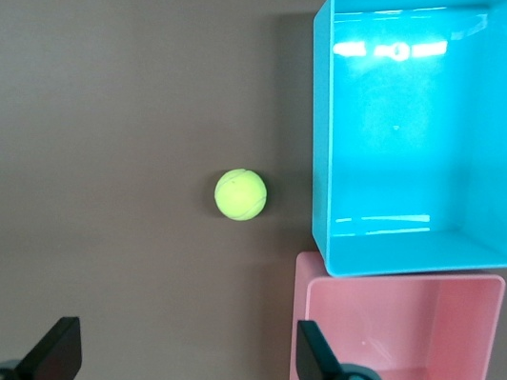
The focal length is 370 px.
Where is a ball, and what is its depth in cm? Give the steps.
Location: (240, 194)
Edges: (213, 195), (267, 195)
Apparent size = 267 - 213 = 54 px
True size ≈ 6.6 cm
Depth = focal length × true size / apparent size = 370 × 6.6 / 54 = 45.2 cm
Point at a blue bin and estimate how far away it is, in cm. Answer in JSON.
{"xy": [404, 135], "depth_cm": 49.6}
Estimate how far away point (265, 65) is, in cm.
46.9
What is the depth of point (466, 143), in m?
0.498
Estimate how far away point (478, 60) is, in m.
0.472
